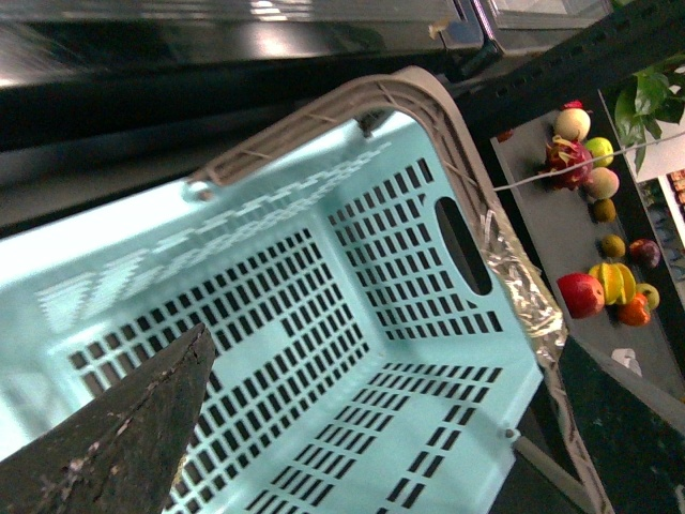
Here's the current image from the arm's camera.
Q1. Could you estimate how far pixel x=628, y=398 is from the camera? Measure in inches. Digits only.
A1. 3.0

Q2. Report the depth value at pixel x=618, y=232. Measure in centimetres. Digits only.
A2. 126.7

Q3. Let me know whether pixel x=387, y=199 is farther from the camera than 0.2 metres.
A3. yes

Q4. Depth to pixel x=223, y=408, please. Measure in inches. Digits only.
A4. 16.0

